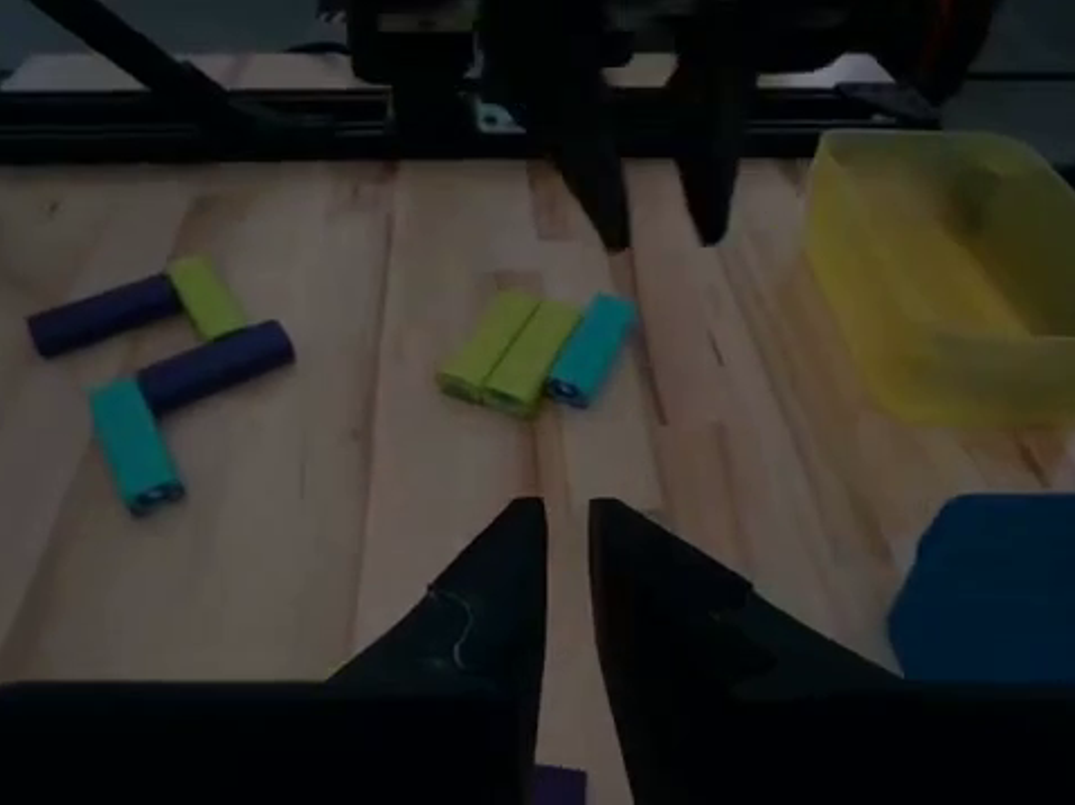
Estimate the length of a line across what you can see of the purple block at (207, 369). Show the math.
True size ~ 7.4 cm
Opposite edges: (145, 395), (287, 337)
Apparent size = sqrt((287 - 145)**2 + (395 - 337)**2) = 153 px
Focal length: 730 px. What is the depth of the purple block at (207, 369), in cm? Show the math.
Depth = focal length * true size / apparent size = 730 * 7.4 / 153 = 35.3 cm
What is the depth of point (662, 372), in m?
0.392
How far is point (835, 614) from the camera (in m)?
0.299
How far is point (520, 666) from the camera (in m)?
0.064
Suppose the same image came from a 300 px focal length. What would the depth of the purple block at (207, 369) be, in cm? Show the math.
Depth = focal length * true size / apparent size = 300 * 7.4 / 153 = 14.5 cm
